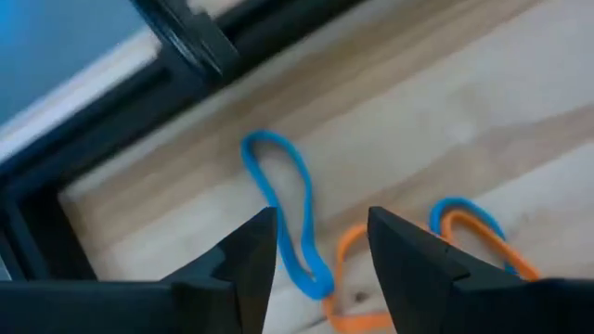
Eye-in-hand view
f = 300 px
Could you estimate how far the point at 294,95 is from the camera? 5.2 inches
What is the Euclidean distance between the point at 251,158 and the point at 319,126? 1.3 inches
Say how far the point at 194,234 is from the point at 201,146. 1.7 inches
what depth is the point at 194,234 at 5.7 inches
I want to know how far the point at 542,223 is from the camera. 4.7 inches
